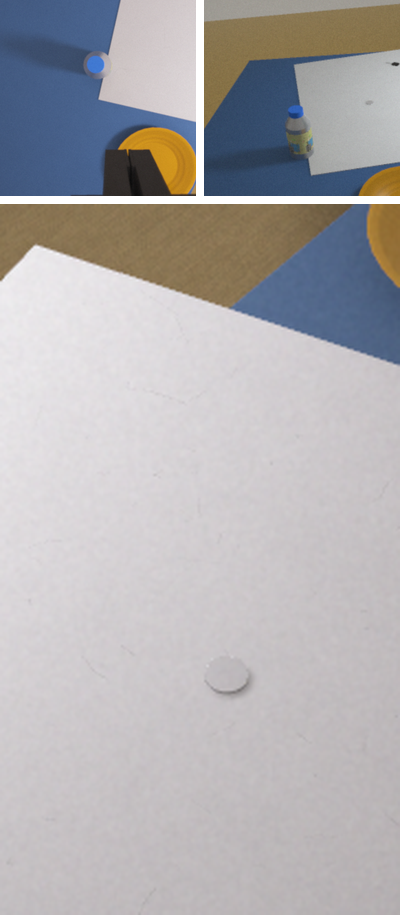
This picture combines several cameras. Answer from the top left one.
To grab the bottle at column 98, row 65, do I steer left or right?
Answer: left
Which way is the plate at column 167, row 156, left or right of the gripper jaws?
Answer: right
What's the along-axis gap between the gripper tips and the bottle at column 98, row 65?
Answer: roughly 256 millimeters
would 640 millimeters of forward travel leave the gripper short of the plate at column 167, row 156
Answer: no
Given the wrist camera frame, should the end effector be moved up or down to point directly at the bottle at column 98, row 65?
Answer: up
